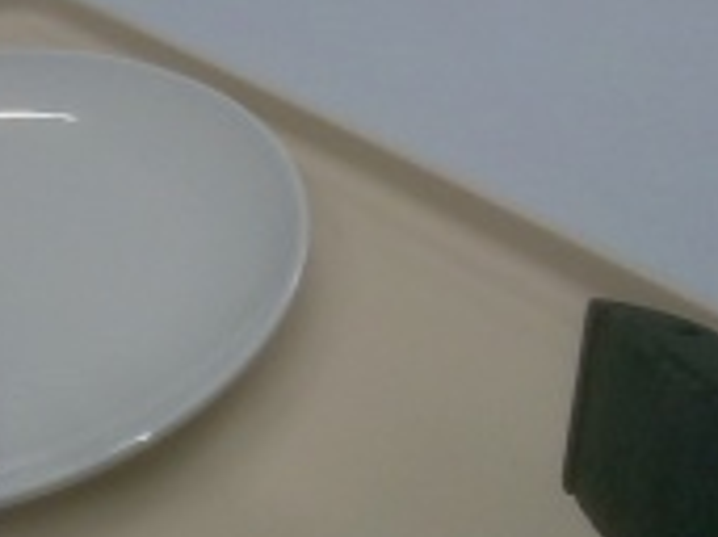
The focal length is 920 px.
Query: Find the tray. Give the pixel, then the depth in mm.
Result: (400, 404), 237 millimetres
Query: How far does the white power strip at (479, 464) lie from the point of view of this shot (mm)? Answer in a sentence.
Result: This photo doesn't show any white power strip.
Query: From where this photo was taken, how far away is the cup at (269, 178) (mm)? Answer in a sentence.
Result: No cup in view, so I can't say.
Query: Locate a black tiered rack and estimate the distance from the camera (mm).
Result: This photo doesn't show any black tiered rack.
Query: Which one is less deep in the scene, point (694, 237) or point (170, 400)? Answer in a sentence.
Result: In the depth comparison of point (694, 237) and point (170, 400), the closer one is point (170, 400).
